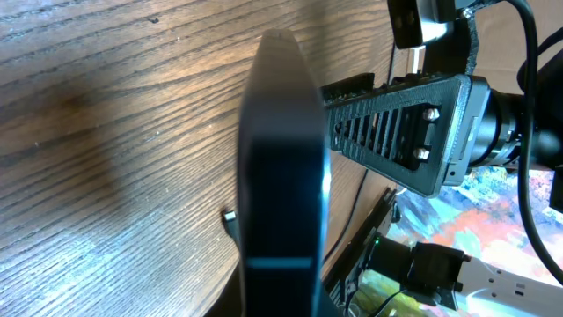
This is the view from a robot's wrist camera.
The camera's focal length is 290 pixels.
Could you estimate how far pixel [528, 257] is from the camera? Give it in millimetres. approximately 1034mm
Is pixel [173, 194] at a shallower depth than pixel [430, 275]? yes
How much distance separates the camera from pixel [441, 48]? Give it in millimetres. approximately 198mm
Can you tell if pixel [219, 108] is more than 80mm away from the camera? yes
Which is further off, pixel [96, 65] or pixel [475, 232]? pixel [475, 232]
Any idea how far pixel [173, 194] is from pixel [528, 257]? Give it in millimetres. approximately 1334mm
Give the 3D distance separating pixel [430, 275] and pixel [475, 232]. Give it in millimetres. approximately 887mm
